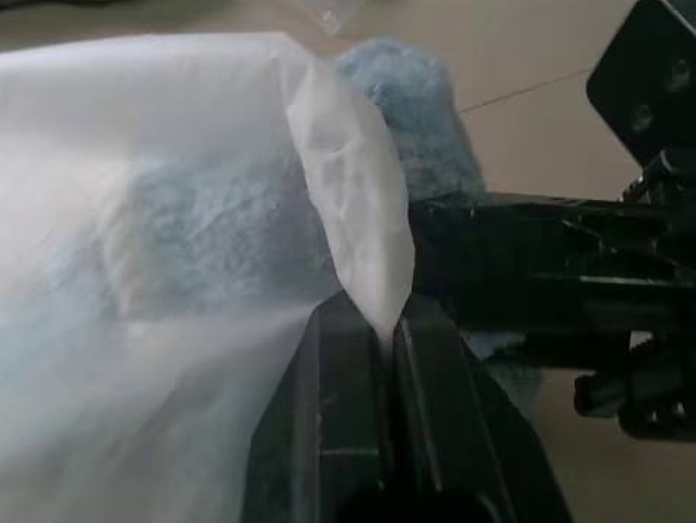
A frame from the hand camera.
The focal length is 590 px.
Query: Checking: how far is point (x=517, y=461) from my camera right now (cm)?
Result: 6.2
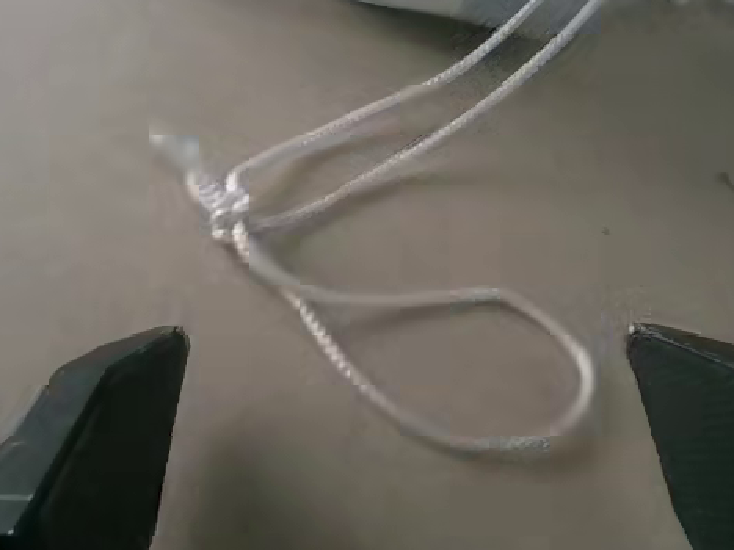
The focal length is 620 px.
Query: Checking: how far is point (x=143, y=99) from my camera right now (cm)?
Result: 16.3
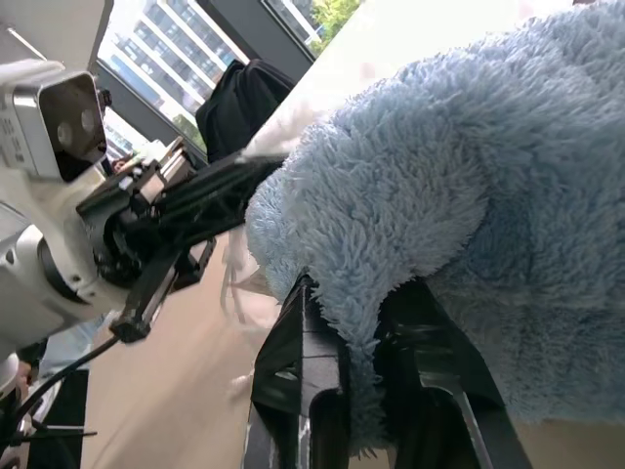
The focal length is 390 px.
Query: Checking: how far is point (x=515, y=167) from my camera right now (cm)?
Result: 6.5
